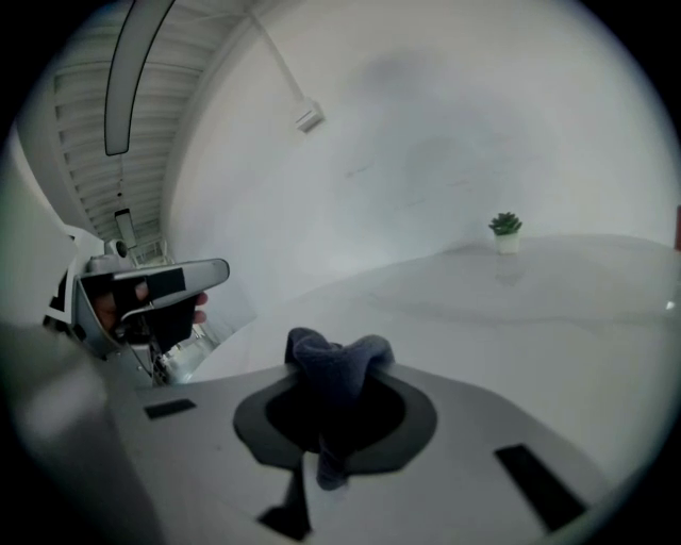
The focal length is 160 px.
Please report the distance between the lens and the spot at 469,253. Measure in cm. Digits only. 34.7
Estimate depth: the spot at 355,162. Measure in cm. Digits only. 42.7
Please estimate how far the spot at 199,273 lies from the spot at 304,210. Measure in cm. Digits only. 51.0
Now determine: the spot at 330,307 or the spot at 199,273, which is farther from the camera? spot at 330,307
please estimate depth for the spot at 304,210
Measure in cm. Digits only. 56.7
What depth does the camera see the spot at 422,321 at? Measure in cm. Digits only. 23.0
